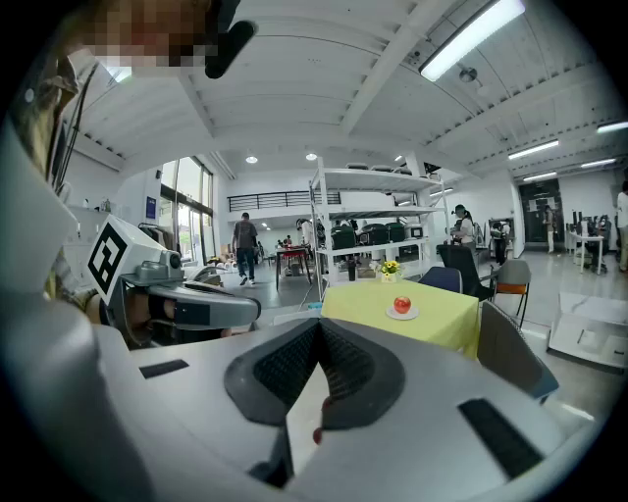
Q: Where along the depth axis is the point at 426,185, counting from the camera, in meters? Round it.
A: 1.99 m
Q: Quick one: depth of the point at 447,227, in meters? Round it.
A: 1.88 m
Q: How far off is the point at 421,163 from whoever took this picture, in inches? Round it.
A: 92 in
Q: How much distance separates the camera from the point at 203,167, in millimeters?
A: 4835 mm
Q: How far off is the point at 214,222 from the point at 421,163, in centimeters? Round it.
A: 722 cm
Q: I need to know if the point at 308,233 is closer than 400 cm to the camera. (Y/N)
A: Y
